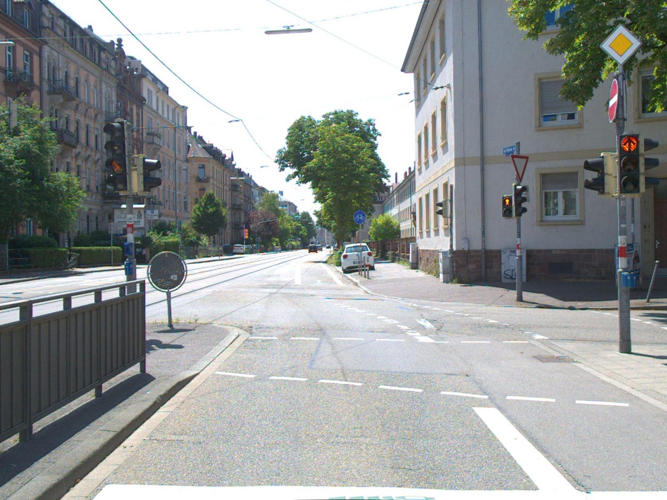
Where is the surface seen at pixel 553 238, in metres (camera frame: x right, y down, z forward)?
(7.27, -0.36, 22.13)

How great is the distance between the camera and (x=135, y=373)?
25.1 feet

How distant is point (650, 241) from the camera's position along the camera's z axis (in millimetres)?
21255

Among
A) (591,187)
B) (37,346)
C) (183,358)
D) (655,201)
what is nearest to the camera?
(37,346)

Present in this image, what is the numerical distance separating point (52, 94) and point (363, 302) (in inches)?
1645

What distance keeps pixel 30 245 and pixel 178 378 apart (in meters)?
42.8

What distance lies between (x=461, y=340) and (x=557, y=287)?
34.1 ft

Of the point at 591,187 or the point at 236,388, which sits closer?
the point at 236,388

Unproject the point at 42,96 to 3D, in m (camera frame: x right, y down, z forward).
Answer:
(-21.59, -10.89, 50.35)

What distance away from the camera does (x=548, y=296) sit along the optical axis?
733 inches

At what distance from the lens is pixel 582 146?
21695mm

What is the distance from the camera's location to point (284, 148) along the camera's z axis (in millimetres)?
61393

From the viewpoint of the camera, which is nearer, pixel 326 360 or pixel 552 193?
pixel 326 360

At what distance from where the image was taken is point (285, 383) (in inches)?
300

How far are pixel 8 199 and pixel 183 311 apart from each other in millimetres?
23363

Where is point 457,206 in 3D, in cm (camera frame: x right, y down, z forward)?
(429, -143, 2320)

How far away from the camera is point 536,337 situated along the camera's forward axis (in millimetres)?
11381

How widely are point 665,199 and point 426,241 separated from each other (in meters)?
11.9

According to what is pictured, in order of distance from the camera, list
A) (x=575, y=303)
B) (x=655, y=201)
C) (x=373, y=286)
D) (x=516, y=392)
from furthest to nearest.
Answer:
(x=373, y=286)
(x=655, y=201)
(x=575, y=303)
(x=516, y=392)

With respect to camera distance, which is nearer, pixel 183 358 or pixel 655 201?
pixel 183 358

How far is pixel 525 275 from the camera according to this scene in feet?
72.6

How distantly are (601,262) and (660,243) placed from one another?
1987mm

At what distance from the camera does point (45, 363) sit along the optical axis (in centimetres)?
512
